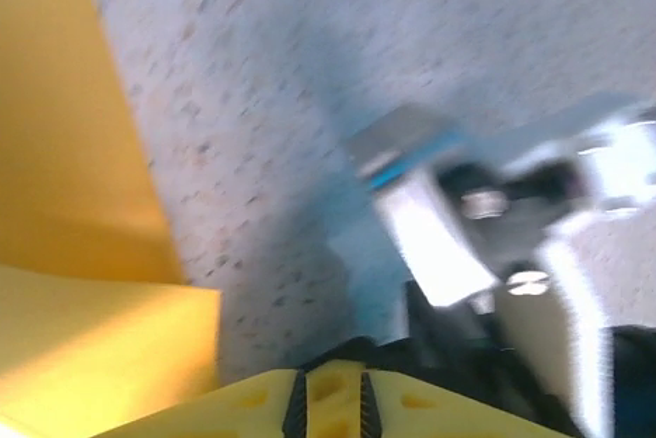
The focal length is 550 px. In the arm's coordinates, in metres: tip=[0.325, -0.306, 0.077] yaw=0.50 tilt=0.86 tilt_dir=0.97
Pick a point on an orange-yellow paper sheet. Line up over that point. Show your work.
Orange-yellow paper sheet: at (13, 162)
Where the gripper would land: (157, 312)
Offset right in the picture ≈ -0.029 m
Offset up in the picture ≈ 0.039 m
Picture right, in the arm's axes = (cos(yaw), sin(yaw)) = (cos(0.50), sin(0.50)) = (0.878, 0.479)
Picture up, in the arm's axes = (-sin(yaw), cos(yaw)) = (-0.479, 0.878)
Move = offset right × picture right + offset up × picture up = -0.029 × (0.878, 0.479) + 0.039 × (-0.479, 0.878) = (-0.044, 0.020) m
Goal = tip + move = (0.325, -0.306) + (-0.044, 0.020) = (0.281, -0.286) m
Distance to move = √((-0.044)² + 0.020²) = 0.048 m
Lined up before the move (within 0.02 m)? 0.048 ≥ 0.02, so no
